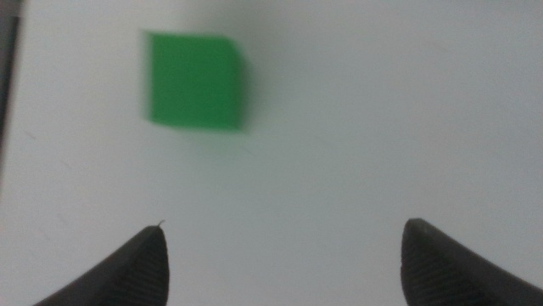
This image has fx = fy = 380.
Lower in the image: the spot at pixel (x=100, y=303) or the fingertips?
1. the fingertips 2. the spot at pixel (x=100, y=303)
2
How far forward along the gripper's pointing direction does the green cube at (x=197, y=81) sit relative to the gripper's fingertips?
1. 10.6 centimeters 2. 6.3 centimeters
1
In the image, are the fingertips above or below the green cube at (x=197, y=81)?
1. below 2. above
1
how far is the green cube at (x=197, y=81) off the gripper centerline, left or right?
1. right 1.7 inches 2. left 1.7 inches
2
